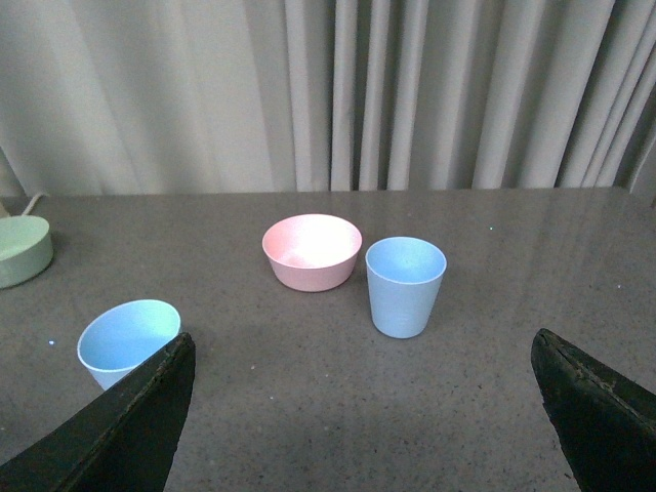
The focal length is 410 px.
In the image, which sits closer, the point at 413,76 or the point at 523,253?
the point at 523,253

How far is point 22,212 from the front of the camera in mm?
684

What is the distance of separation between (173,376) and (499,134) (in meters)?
0.698

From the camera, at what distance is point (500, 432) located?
0.333 meters

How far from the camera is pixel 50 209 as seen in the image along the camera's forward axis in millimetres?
692

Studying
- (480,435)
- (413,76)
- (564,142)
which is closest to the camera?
(480,435)

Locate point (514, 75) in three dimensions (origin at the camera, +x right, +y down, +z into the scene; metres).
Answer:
(0.279, -0.264, 0.608)

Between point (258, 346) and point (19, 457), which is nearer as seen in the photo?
point (19, 457)

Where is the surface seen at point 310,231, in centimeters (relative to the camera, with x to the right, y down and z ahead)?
(-2.5, -2.7, 55.4)

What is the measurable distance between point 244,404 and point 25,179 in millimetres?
660

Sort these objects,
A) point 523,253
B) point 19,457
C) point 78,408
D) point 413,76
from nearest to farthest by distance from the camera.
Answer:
point 19,457 → point 78,408 → point 523,253 → point 413,76

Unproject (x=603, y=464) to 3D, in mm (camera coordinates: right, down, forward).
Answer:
(53, 41, 78)

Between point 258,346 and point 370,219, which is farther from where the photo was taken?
point 370,219

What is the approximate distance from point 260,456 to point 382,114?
532 millimetres

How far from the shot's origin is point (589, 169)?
2.289 feet

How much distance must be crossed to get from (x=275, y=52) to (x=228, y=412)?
1.654 ft

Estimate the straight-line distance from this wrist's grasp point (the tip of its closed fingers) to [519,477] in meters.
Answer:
0.284

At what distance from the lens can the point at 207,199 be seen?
718 mm

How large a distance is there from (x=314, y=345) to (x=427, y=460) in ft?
0.502

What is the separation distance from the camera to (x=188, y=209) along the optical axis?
0.683m

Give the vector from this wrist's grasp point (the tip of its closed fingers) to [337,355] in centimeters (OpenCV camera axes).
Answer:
(0.2, 8.1, 30.6)

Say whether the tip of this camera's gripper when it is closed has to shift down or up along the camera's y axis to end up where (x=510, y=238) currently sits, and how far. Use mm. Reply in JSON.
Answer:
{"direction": "up", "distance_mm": 41}

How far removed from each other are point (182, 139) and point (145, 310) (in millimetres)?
413

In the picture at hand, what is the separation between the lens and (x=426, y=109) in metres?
0.658

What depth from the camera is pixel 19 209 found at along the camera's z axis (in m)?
0.696

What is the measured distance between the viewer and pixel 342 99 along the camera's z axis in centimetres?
62.9

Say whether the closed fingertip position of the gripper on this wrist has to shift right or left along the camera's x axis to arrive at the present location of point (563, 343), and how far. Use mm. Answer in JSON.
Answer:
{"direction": "right", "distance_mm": 45}
